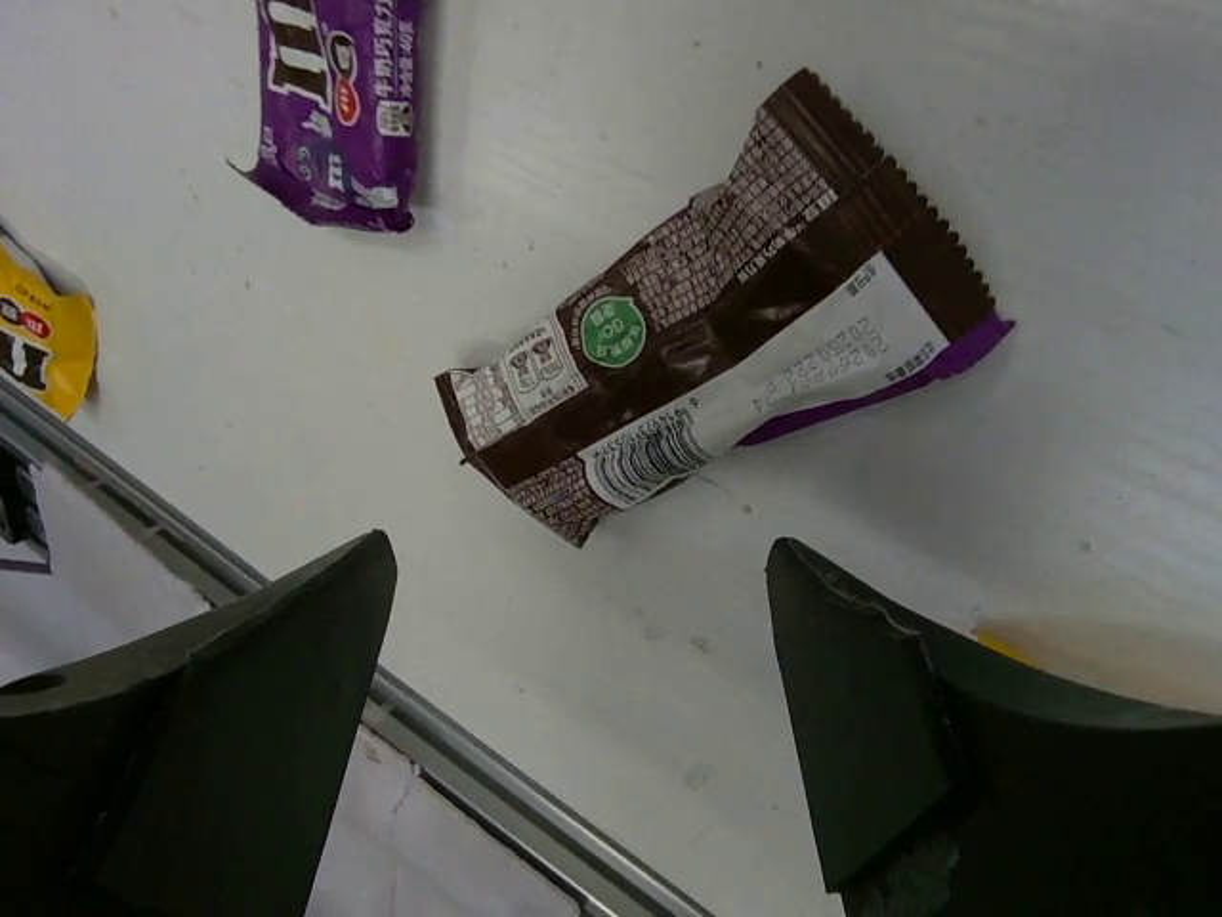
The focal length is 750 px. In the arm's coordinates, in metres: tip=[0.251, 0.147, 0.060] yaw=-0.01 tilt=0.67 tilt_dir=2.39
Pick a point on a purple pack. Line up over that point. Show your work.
Purple pack: at (337, 58)
Going straight down, the gripper lands at: (657, 486)
Error right in the image ≈ -0.088 m
Error up in the image ≈ 0.090 m
Image right, in the arm's axes = (cos(yaw), sin(yaw)) = (cos(-0.01), sin(-0.01)) = (1.000, -0.010)
Image up, in the arm's axes = (-sin(yaw), cos(yaw)) = (0.010, 1.000)
Move = error right × image right + error up × image up = -0.088 × (1.000, -0.010) + 0.090 × (0.010, 1.000) = (-0.087, 0.091) m
Target = tip + move = (0.251, 0.147) + (-0.087, 0.091) = (0.164, 0.238) m
Length of the move = √((-0.087)² + 0.091²) = 0.126 m
Lined up before moving (within 0.02 m)? 0.126 ≥ 0.02, so no
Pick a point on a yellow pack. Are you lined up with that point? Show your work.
Yellow pack: at (48, 333)
Going straight down, the gripper lands at: (657, 486)
Error right in the image ≈ -0.285 m
Error up in the image ≈ -0.007 m, after correcting for the viewing angle (in raw pixels, the point is above the landing spot)
Image right, in the arm's axes = (cos(yaw), sin(yaw)) = (cos(-0.01), sin(-0.01)) = (1.000, -0.010)
Image up, in the arm's axes = (-sin(yaw), cos(yaw)) = (0.010, 1.000)
Move = error right × image right + error up × image up = -0.285 × (1.000, -0.010) + (-0.007) × (0.010, 1.000) = (-0.285, -0.004) m
Target = tip + move = (0.251, 0.147) + (-0.285, -0.004) = (-0.034, 0.143) m
Length of the move = √((-0.285)² + (-0.004)²) = 0.285 m
Lined up (within 0.02 m)? 0.285 ≥ 0.02, so no
